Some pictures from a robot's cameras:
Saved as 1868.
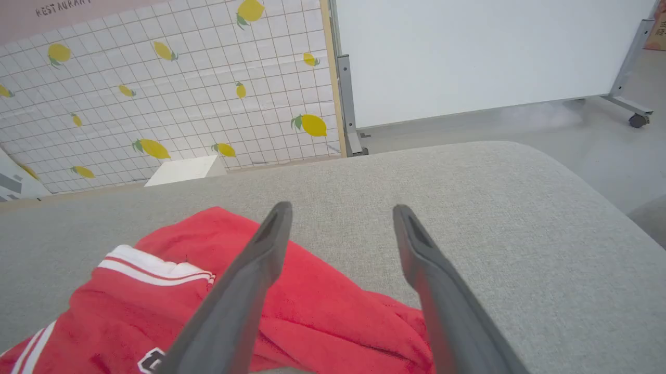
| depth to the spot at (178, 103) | 32.2 inches |
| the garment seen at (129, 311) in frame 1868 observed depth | 8.1 inches |
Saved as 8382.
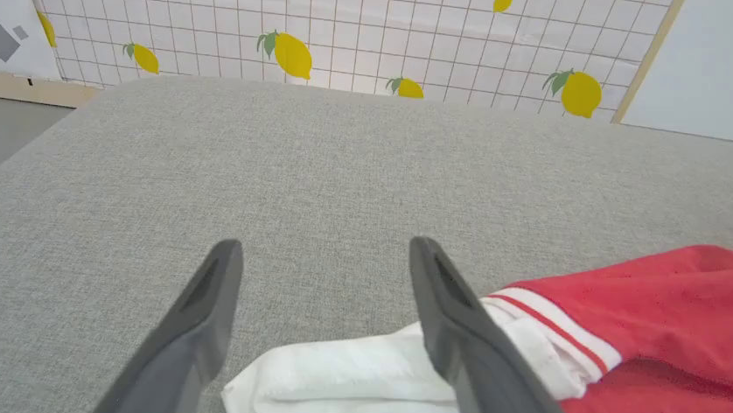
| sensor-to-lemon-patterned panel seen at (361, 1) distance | 32.1 inches |
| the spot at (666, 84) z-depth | 42.3 inches |
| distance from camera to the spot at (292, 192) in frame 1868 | 14.5 inches |
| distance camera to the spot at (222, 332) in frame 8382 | 3.2 inches |
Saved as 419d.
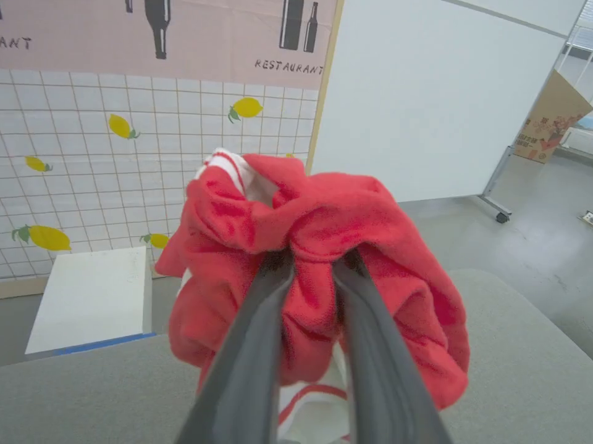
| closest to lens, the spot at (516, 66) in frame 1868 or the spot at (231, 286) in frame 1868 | The spot at (231, 286) in frame 1868 |
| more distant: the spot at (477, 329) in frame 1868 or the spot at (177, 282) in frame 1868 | The spot at (177, 282) in frame 1868 |
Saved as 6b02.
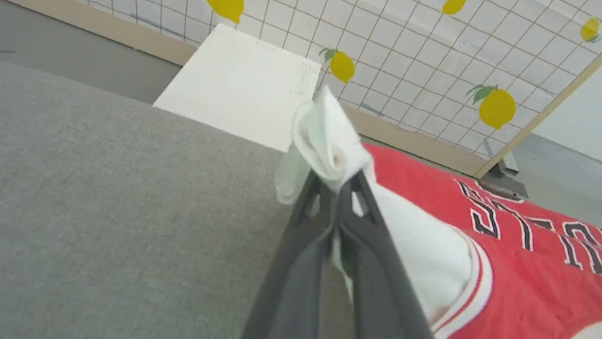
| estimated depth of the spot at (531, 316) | 7.1 inches |
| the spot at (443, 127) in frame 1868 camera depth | 43.4 inches |
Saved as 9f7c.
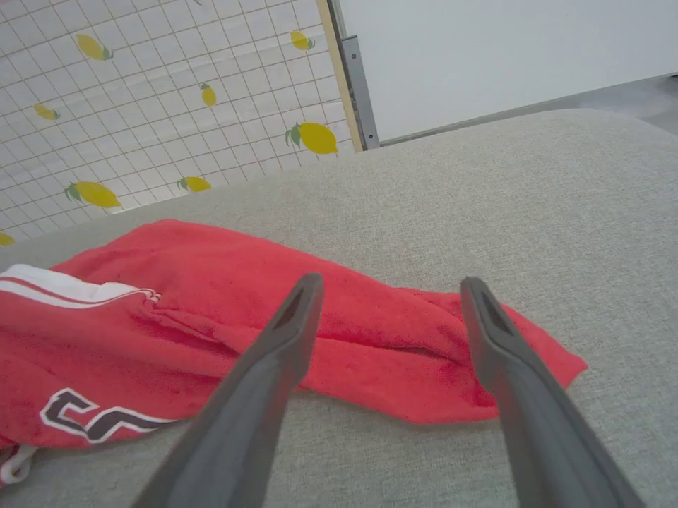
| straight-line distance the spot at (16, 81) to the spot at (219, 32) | 17.5 inches |
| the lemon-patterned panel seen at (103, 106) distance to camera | 32.0 inches |
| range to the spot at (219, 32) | 28.6 inches |
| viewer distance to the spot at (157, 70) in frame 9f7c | 30.3 inches |
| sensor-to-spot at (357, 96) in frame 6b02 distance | 29.1 inches |
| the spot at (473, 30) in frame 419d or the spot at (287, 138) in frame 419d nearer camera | The spot at (287, 138) in frame 419d |
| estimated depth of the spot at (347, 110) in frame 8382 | 14.8 inches |
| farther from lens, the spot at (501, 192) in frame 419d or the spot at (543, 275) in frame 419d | The spot at (501, 192) in frame 419d |
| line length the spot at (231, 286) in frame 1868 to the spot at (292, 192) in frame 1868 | 11.9 inches |
